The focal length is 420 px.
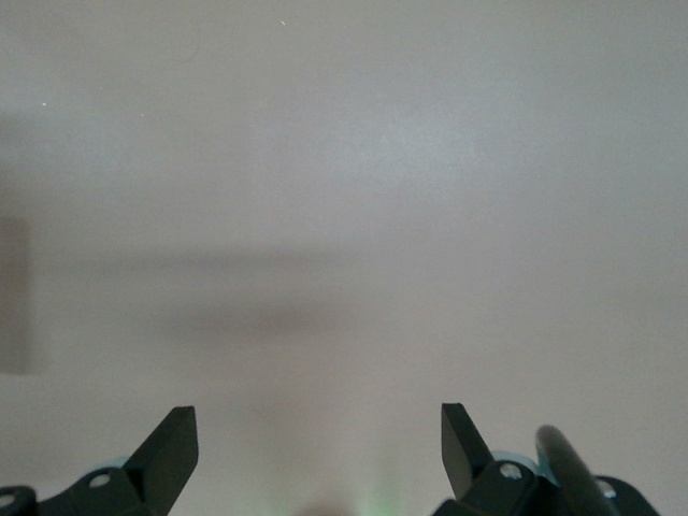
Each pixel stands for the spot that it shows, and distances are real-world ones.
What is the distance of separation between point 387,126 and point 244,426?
0.53 m

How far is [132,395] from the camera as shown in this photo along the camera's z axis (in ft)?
2.23

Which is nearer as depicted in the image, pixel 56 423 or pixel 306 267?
pixel 306 267

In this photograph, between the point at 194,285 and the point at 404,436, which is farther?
the point at 404,436

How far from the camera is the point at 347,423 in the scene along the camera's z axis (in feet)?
2.25

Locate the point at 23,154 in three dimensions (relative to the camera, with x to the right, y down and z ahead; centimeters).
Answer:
(-48.2, -15.7, 61.4)

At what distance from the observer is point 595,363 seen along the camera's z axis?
2.184 feet

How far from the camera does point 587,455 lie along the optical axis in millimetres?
693

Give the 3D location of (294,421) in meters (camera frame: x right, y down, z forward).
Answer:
(-0.087, 0.268, 0.685)

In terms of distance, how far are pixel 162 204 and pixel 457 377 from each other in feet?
1.75

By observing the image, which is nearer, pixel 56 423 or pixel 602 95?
pixel 602 95

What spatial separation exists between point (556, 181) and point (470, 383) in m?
0.34

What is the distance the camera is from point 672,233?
2.067 ft

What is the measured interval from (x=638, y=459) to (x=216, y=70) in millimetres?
916

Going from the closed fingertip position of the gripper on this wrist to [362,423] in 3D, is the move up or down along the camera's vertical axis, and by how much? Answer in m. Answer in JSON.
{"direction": "down", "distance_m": 0.210}

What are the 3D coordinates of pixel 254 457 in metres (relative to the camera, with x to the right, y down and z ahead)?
(-0.156, 0.333, 0.696)

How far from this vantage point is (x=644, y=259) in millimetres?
637

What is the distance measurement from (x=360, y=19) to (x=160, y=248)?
0.45 metres

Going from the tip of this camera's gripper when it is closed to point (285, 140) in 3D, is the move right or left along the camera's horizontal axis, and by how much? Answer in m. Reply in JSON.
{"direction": "left", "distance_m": 0.079}

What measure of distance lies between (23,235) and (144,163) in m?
0.23

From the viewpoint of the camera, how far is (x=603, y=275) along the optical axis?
2.104 feet

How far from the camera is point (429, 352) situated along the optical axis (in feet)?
2.18

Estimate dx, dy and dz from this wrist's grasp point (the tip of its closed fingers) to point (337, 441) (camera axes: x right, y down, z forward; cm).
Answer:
(-0.5, 24.3, 52.7)

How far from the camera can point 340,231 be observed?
632mm

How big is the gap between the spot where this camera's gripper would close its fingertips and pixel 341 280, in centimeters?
48.2
